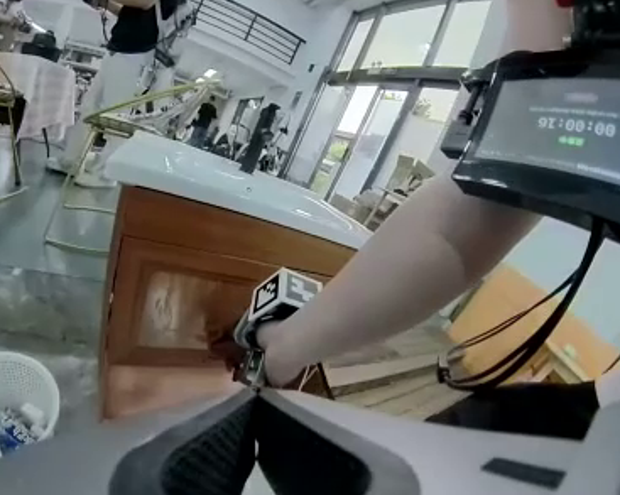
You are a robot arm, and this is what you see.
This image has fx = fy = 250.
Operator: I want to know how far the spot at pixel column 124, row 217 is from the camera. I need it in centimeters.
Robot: 27.1 cm
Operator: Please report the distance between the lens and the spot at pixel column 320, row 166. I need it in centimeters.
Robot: 463.5 cm
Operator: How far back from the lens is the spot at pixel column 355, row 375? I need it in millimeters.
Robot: 1058 mm
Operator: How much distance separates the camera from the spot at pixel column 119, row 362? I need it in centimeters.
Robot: 36.5 cm
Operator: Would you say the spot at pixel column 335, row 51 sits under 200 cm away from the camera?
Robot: no
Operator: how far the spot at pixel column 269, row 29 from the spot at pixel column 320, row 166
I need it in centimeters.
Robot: 343.7 cm
